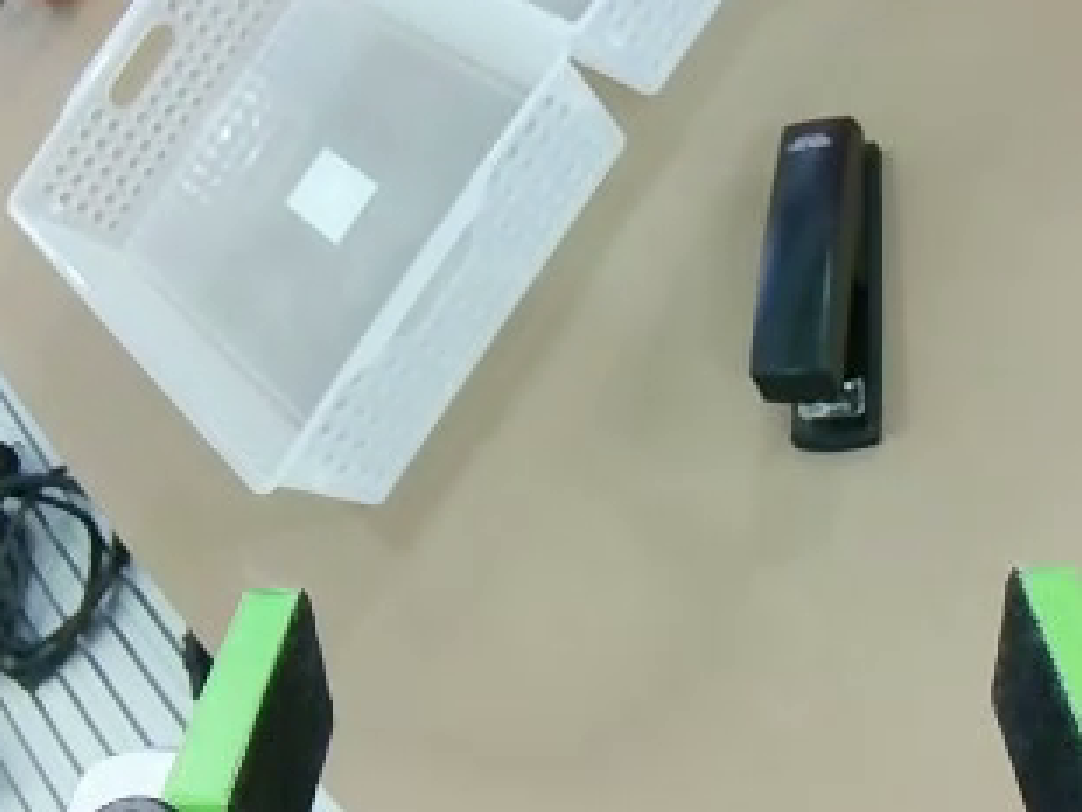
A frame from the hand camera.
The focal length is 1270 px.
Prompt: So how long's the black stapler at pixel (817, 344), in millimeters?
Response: ~119 millimeters

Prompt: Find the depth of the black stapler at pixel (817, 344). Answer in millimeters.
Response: ~409 millimeters

